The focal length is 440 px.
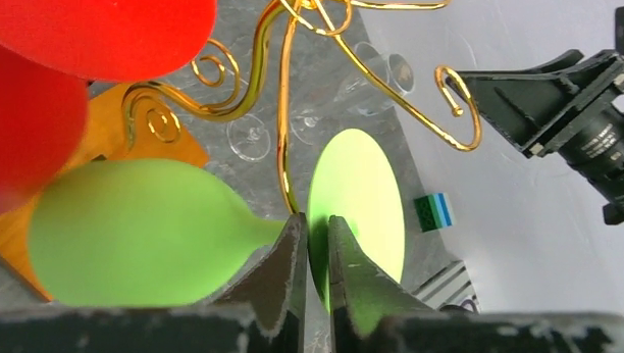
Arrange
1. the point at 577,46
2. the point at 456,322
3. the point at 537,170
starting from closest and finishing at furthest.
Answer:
the point at 456,322
the point at 577,46
the point at 537,170

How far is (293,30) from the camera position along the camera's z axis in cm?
19.4

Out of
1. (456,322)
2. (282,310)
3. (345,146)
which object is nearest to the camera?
(456,322)

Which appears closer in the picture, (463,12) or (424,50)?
(463,12)

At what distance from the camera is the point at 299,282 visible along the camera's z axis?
0.293 feet

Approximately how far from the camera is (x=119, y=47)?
110 millimetres

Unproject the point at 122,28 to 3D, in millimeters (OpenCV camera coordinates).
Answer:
(-48, -37, 112)

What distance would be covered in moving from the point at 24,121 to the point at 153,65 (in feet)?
0.288

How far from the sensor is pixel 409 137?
0.873 metres

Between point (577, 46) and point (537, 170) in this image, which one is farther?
point (537, 170)

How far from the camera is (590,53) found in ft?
2.183

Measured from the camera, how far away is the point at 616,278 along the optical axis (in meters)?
0.693

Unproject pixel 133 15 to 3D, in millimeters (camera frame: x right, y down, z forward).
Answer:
(-46, -42, 114)

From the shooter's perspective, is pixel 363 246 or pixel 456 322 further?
pixel 363 246

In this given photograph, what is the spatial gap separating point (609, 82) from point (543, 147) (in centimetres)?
6.7

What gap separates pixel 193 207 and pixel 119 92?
0.315 metres

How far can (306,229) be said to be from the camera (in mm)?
130

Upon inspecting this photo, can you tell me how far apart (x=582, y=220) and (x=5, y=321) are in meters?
0.830

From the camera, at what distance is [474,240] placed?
0.845m

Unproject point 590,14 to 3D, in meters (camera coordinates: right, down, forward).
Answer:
(0.432, -0.251, 0.657)

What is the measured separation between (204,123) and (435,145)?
49.8cm

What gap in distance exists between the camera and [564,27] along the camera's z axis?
68.3 cm

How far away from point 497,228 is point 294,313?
820 millimetres
